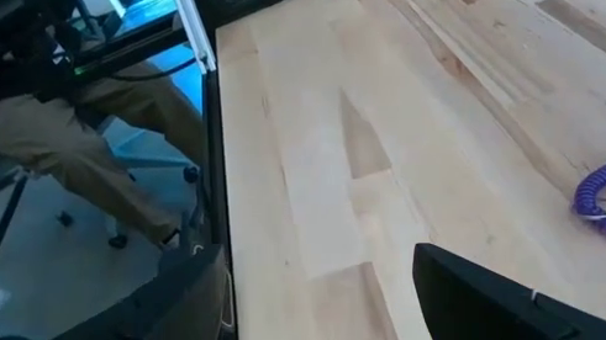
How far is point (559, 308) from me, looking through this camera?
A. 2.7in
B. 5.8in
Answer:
A
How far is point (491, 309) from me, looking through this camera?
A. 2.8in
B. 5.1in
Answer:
A
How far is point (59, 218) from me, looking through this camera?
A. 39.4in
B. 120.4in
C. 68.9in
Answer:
C
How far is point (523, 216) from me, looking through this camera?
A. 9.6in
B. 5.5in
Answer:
A
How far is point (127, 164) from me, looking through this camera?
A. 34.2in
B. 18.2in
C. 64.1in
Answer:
C
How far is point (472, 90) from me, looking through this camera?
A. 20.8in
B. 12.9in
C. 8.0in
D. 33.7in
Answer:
B
